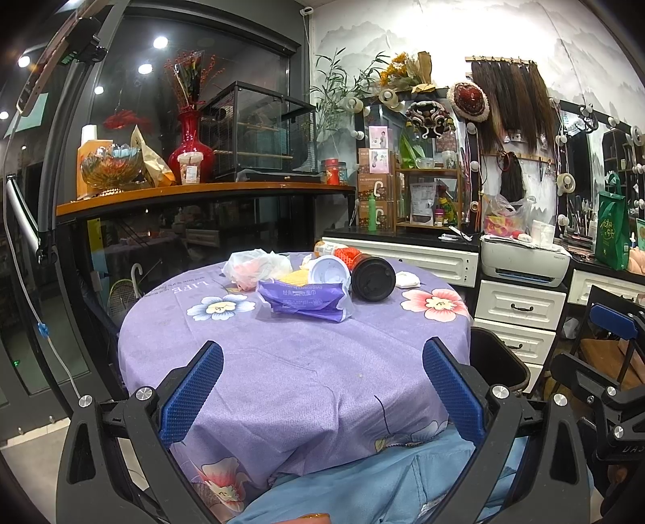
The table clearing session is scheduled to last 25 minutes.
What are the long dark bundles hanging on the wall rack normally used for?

Hair extensions or wigs

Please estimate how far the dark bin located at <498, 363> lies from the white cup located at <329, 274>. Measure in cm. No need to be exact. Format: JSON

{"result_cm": 54}

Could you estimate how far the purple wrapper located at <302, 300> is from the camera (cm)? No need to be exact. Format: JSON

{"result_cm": 40}

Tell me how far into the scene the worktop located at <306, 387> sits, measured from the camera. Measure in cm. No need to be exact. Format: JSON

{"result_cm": 25}

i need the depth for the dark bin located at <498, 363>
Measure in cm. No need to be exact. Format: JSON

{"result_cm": 53}

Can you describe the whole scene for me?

A round table with a floral cloth stands in what looks like a hair salon, with wrappers and containers piled on it. Behind it are white drawers, a counter with bottles and boxes, and bundles of hair hanging on the wall. A red vase and a glass case sit on a wooden ledge by the dark windows, and black gripper arms with blue pads reach in from the front.

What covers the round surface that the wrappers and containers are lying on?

A purple floral tablecloth

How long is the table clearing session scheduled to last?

It is scheduled to last 25 minutes.

